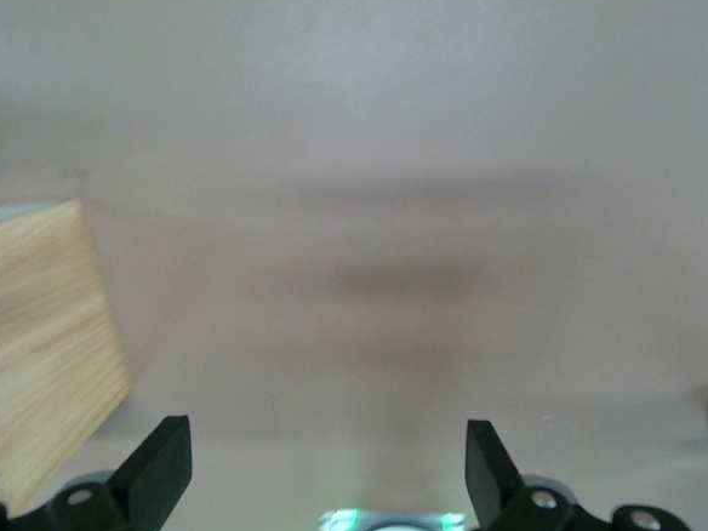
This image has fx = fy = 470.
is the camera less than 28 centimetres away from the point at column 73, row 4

No

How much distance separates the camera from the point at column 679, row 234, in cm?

47.1 centimetres

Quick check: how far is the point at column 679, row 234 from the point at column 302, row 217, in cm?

39.1 centimetres

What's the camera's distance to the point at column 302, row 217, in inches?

19.6 inches

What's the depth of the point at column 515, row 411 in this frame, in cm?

55.7 centimetres

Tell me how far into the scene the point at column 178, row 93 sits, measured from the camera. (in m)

0.464 metres

